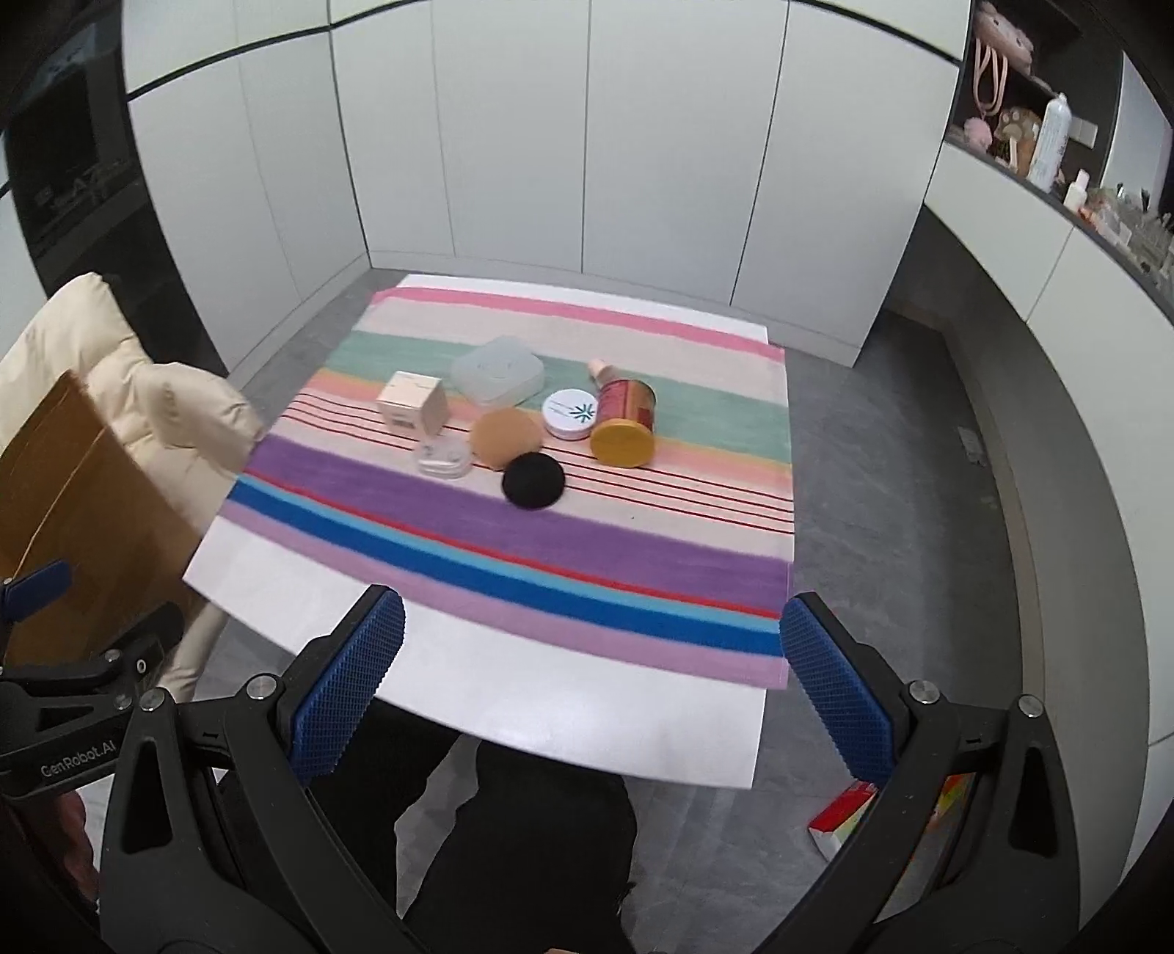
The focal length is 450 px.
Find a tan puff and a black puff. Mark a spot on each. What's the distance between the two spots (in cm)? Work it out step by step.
Tan puff: pixel (507, 437), depth ≈ 41.6 cm
Black puff: pixel (534, 479), depth ≈ 39.0 cm
Offset across the image ≈ 4.7 cm
Depth offset = 41.6 − 39.0 = 2.6 cm
Straight-line distance = √(offset across the image² + depth offset²) = √(4.7² + 2.6²) = 5.4 cm
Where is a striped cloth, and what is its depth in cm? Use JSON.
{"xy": [529, 544], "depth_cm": 36.4}
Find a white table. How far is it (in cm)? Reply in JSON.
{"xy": [558, 720], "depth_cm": 28.0}
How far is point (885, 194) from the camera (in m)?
0.805
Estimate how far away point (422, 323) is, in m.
0.546
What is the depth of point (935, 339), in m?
1.435
